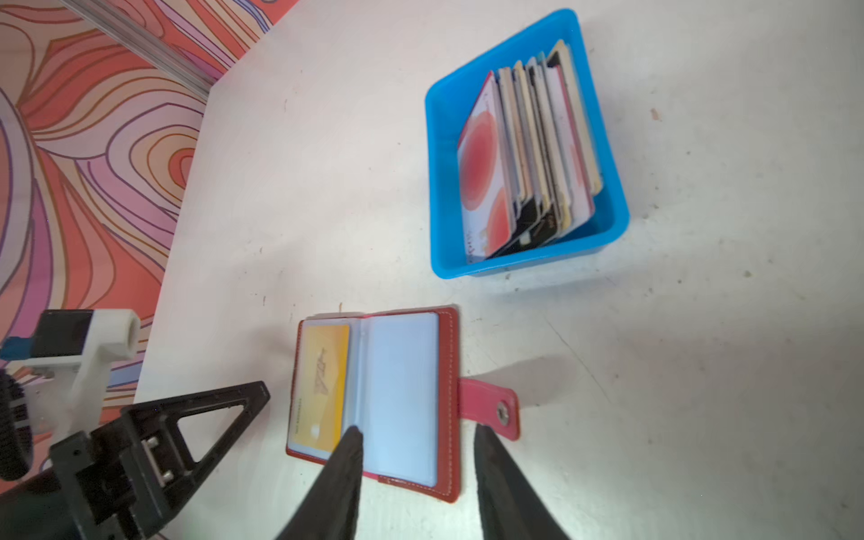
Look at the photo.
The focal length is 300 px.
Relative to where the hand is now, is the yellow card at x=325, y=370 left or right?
Left.

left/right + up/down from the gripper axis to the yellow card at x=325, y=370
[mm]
Left: 67 mm / down: 85 mm.

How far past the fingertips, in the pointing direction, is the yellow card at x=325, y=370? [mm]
Roughly 117 mm.

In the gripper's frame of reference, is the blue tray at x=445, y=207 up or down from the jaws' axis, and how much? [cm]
Up: 3.5 cm.

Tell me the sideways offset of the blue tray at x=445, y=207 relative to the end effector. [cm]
Right: 2.2 cm.

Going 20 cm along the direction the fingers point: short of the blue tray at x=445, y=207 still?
Nope.

